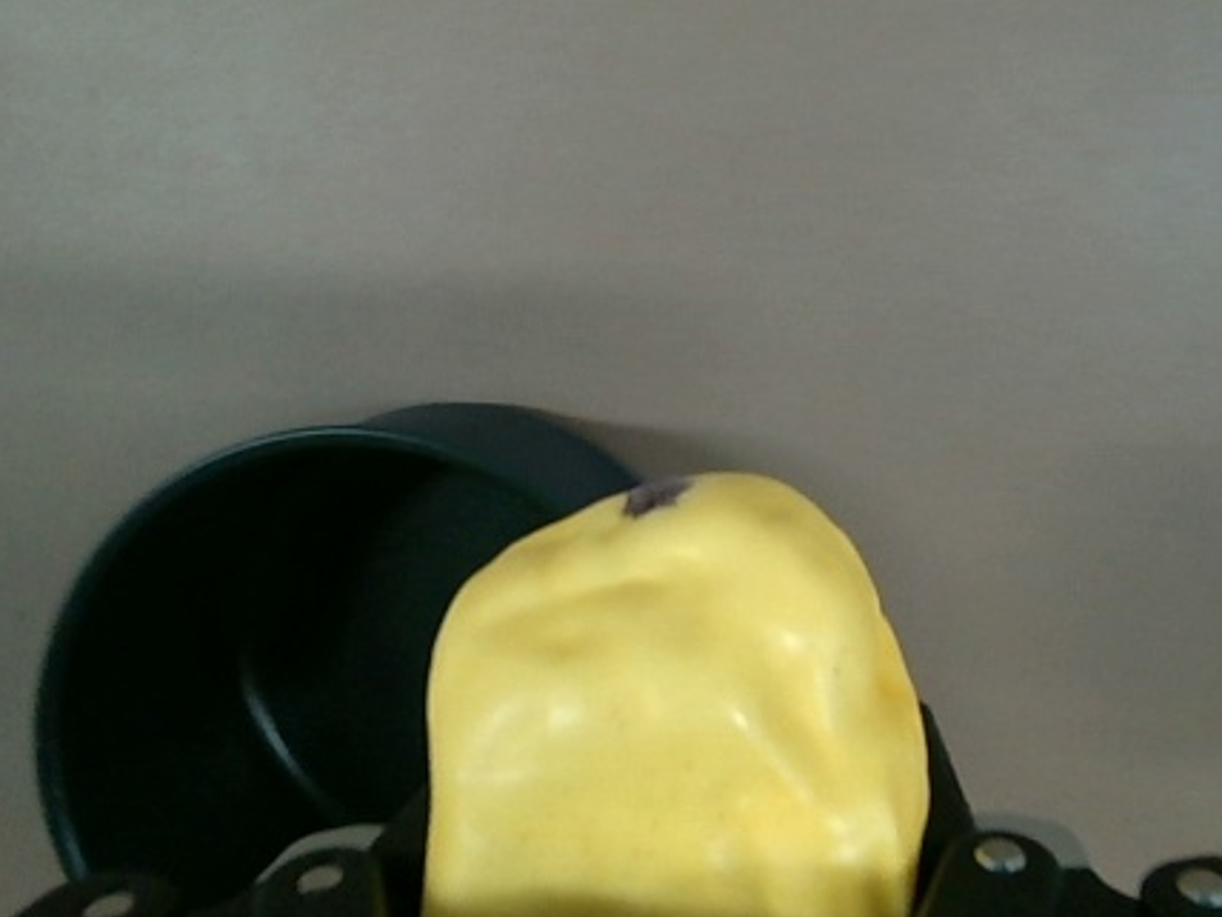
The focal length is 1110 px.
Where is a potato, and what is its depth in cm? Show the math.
Location: (675, 761)
Edge pixels: (429, 754), (926, 754)
Span in pixels = 926 - 429 = 497 px
Real span ≈ 5.7 cm
Depth = focal length · real span / span in pixels = 1110 · 5.7 / 497 = 12.7 cm
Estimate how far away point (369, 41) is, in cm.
34.1
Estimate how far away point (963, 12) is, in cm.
32.9
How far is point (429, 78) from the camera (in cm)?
34.1
